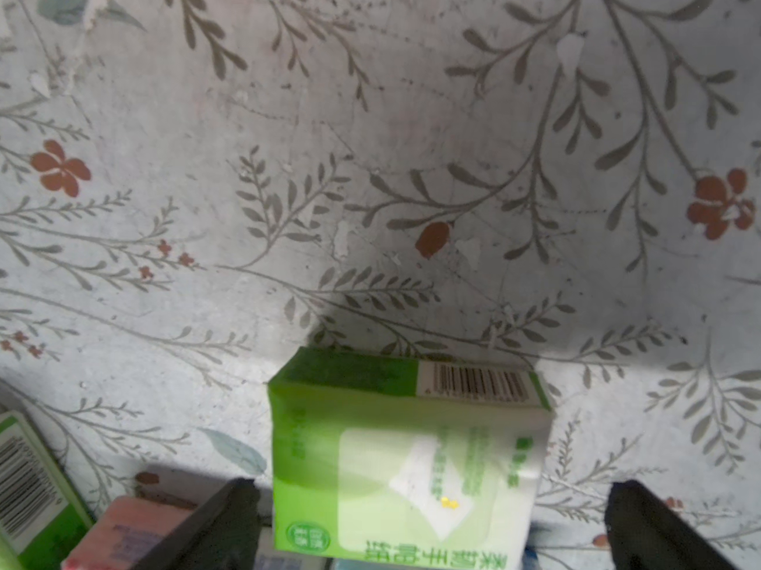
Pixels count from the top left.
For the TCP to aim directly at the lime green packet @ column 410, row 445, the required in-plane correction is 8 millimeters left and 8 millimeters up.
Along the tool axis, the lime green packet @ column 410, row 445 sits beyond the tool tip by 8 millimeters.
